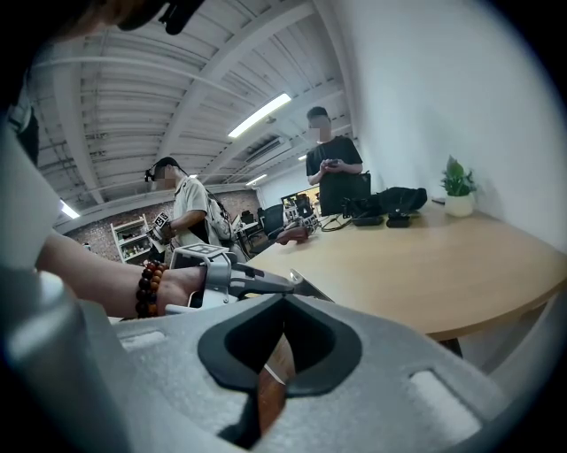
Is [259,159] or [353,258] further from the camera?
[259,159]

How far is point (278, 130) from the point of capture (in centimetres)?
289.0

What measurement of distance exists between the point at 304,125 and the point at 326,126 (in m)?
2.663

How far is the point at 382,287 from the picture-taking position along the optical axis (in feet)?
0.699

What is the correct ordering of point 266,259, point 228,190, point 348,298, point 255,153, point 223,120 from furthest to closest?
point 228,190
point 255,153
point 223,120
point 266,259
point 348,298

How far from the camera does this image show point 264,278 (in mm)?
196

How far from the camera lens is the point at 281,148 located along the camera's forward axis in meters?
3.511

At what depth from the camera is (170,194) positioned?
3593 millimetres

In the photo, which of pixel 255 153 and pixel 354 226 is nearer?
pixel 354 226

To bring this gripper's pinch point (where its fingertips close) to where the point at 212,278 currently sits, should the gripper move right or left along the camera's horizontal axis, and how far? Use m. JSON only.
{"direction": "left", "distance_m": 0.081}

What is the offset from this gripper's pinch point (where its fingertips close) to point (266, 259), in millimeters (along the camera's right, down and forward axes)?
(-74, 85, 454)

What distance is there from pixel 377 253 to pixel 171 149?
327.2 centimetres

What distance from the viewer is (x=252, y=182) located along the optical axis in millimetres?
4899

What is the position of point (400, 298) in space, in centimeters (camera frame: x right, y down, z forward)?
(19.3, 12.0, 16.8)

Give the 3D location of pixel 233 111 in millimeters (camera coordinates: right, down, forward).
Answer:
(-930, -2087, 1885)

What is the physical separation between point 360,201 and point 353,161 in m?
0.516

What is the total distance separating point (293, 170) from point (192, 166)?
3.239 meters

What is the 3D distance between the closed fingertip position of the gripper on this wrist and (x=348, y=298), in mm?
189

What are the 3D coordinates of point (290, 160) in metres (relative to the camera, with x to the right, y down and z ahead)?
(0.177, -2.350, 4.407)

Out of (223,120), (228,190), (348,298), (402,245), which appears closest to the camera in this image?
(348,298)

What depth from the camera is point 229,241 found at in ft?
3.477

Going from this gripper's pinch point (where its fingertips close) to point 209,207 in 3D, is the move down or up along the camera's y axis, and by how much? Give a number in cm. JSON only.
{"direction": "up", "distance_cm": 20.6}

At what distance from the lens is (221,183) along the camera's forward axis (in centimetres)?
483.5

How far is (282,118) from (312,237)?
2911 mm

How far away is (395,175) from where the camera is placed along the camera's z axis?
112.2 centimetres

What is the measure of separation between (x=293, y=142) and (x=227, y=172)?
234.6cm

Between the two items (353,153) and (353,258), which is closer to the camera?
(353,258)
